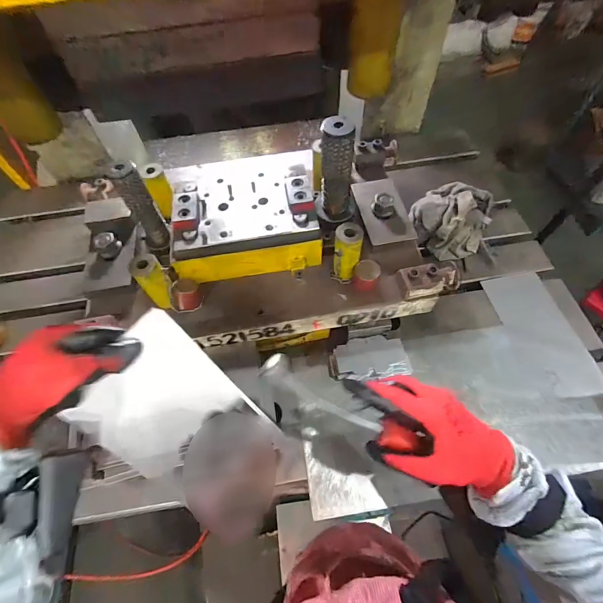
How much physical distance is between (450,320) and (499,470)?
1.334ft

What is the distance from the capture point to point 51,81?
0.29m

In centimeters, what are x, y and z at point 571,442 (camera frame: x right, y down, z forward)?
(43.5, 22.7, 54.9)

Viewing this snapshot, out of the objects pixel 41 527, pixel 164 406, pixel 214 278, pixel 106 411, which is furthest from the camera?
pixel 214 278

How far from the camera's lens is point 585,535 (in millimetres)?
287

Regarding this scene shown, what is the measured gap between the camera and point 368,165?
69.2 cm

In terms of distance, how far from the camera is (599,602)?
0.28m

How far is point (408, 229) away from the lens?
1.912 ft

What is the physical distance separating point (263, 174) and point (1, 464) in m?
0.50

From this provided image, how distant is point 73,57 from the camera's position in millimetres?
286

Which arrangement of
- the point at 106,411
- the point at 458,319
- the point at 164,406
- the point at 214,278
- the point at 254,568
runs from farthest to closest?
the point at 254,568 → the point at 458,319 → the point at 214,278 → the point at 164,406 → the point at 106,411

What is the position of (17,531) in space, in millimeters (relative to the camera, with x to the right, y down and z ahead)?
(-201, 164, 242)

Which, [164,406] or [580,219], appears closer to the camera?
[164,406]

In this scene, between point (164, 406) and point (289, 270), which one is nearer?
point (164, 406)

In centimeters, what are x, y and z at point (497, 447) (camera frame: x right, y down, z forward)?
(18.2, 13.5, 31.6)

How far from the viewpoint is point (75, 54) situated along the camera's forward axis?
28.4 cm

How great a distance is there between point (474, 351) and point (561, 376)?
14.8 centimetres

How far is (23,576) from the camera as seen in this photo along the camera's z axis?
24.4 centimetres

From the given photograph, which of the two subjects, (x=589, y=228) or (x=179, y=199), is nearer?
(x=179, y=199)

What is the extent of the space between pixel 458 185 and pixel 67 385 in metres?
0.79

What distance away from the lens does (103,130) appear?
85.5 centimetres

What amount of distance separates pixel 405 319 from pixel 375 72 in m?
0.47

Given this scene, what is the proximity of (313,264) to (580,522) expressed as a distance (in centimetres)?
44.0
